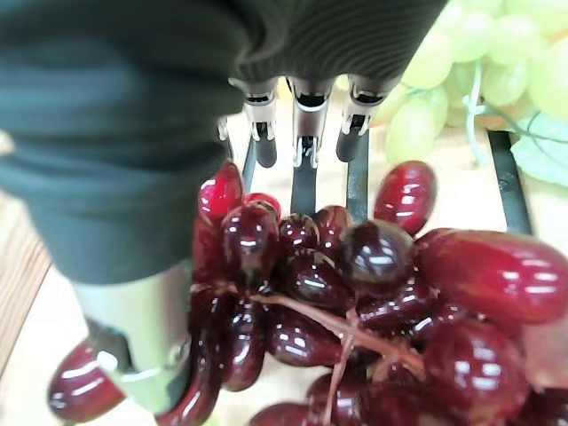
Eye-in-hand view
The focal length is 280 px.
For the log: distance between the point at (x=163, y=328) and the point at (x=358, y=339)?
1) 6 cm 2) 3 cm 3) 13 cm 4) 27 cm
=> 1)
Please tell me the depth of the point at (x=431, y=336) as seen from the camera.
1) 14 cm 2) 8 cm
=> 2)
Estimate the real-world distance between the point at (x=431, y=336) and the point at (x=548, y=382).
1) 3 cm 2) 5 cm
=> 1)
Guess how far the point at (x=553, y=327) is from the lens.
1) 26 cm 2) 7 cm 3) 3 cm 4) 13 cm
=> 2)
